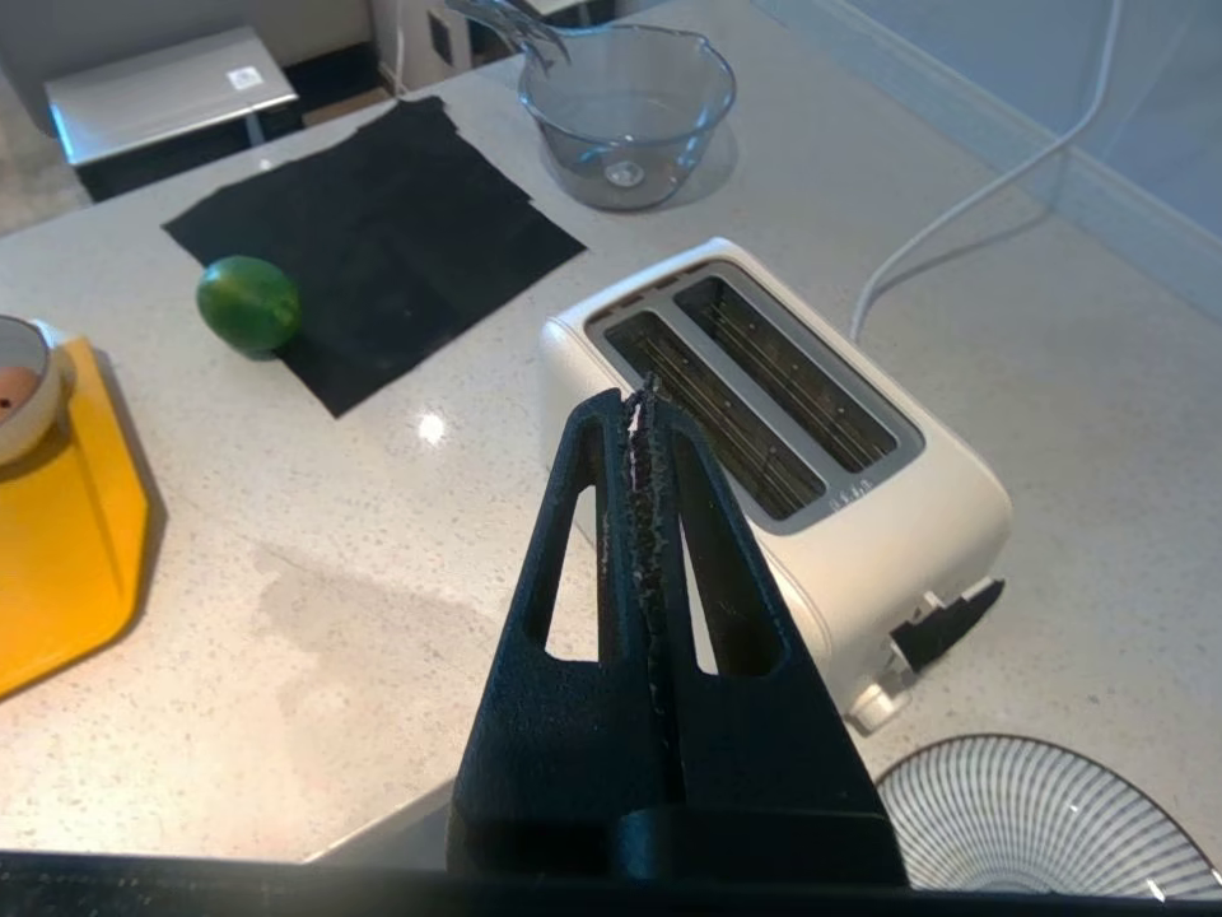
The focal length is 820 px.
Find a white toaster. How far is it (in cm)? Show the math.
Position in the image: (871, 498)
Edge pixels: (581, 303), (968, 629)
Size in the image = √((968 - 581)² + (629 - 303)²) = 506 px
Physical size ≈ 23.1 cm
Distance = focal length · physical size / size in the image = 820 · 23.1 / 506 = 37.4 cm
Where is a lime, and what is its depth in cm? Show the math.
Position in the image: (248, 303)
Edge pixels: (197, 304), (299, 304)
Size in the image = 299 - 197 = 102 px
Physical size ≈ 7.0 cm
Distance = focal length · physical size / size in the image = 820 · 7.0 / 102 = 56.3 cm
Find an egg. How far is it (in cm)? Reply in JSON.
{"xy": [5, 386], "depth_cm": 54.8}
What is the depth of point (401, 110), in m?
0.786
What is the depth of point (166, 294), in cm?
65.9
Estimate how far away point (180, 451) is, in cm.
57.3
